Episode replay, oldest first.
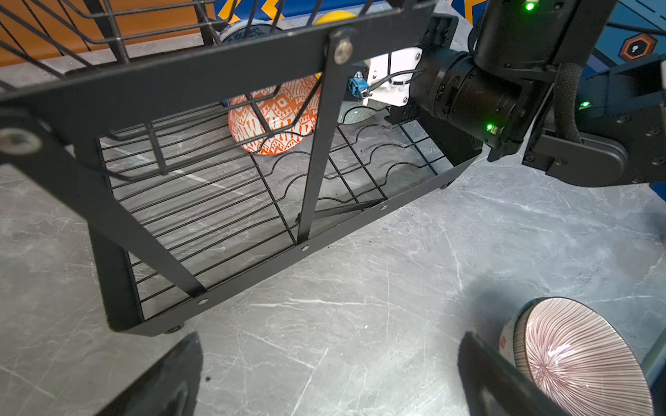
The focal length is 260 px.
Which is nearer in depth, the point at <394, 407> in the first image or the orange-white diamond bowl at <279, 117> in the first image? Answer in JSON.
{"answer": "point at <394, 407> in the first image"}
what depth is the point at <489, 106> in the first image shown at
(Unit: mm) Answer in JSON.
{"answer_mm": 224}
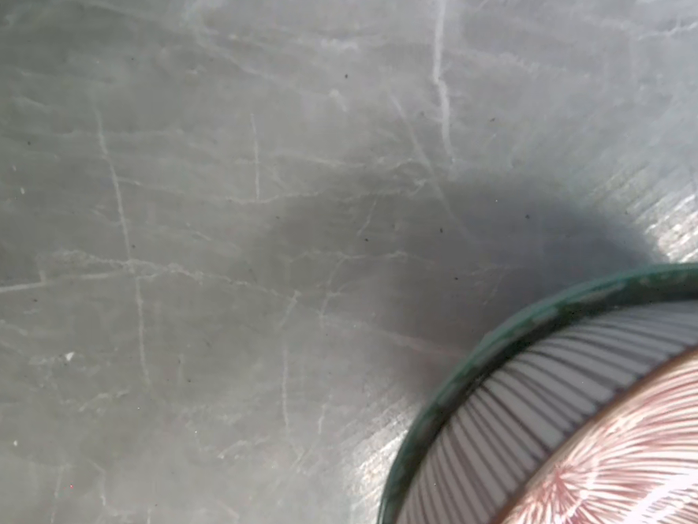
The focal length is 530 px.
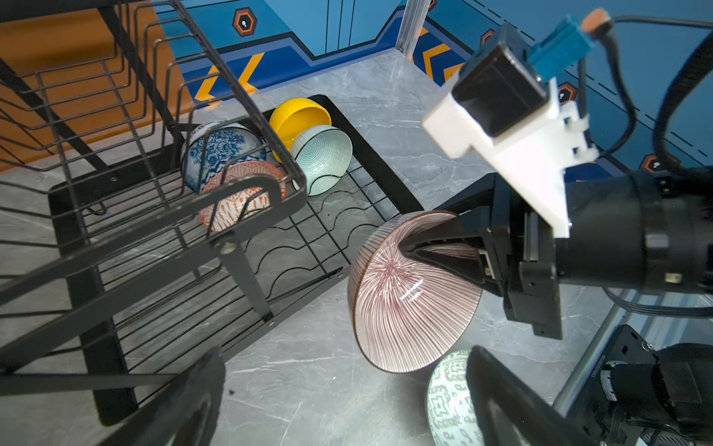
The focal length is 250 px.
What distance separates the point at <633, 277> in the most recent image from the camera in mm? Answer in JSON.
{"answer_mm": 124}
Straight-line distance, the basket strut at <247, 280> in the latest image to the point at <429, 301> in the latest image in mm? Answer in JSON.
{"answer_mm": 153}
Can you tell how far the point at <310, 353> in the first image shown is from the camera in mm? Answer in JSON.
{"answer_mm": 273}
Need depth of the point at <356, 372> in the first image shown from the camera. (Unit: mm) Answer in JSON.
{"answer_mm": 273}
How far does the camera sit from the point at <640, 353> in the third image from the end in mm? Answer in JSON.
{"answer_mm": 334}
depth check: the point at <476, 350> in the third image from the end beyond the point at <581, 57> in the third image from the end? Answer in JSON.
{"answer": false}
